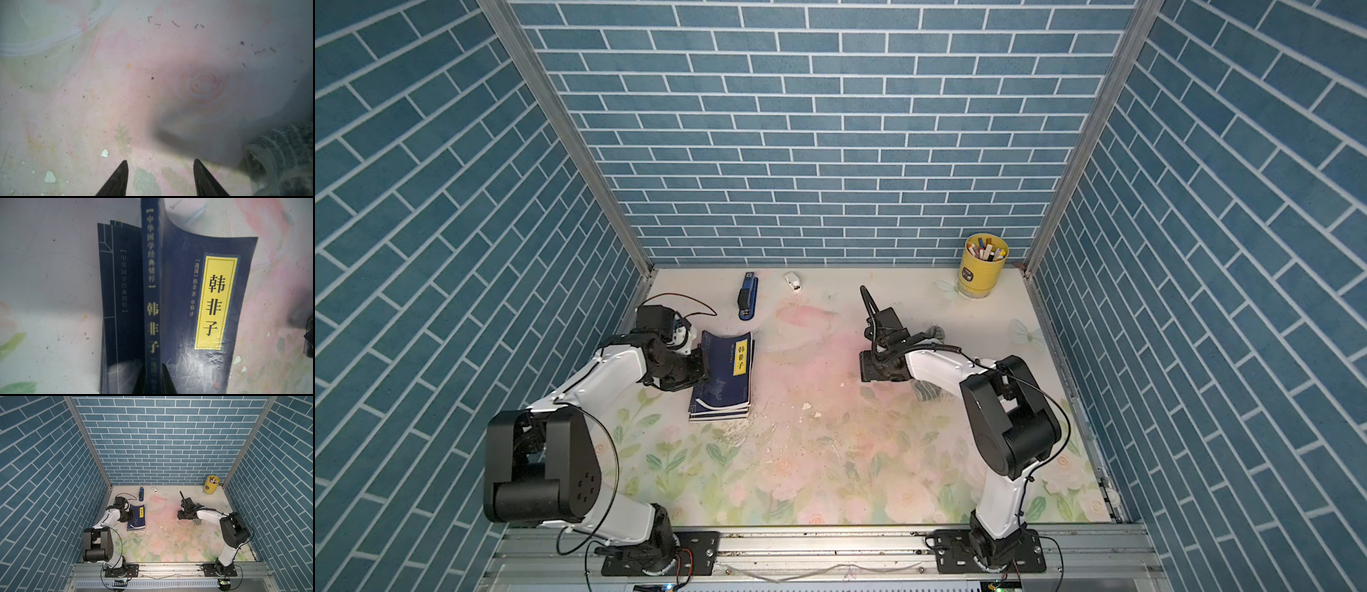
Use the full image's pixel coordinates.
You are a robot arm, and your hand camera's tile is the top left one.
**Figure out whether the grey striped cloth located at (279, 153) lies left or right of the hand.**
right

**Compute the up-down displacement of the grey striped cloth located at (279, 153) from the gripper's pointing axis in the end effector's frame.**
up by 0.4 in

